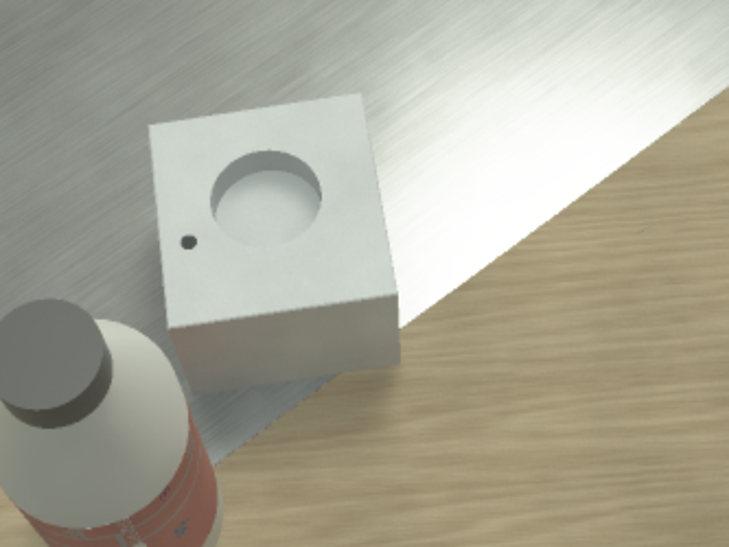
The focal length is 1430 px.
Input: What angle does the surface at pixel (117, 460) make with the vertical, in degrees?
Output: 30
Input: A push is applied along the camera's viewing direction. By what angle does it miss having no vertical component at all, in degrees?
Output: 63
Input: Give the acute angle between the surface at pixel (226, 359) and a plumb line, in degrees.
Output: 0
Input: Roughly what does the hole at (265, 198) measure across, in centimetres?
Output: 3.6
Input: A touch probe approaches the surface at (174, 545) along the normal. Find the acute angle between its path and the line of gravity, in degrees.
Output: 90
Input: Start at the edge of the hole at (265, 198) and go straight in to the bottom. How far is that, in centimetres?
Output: 1.3
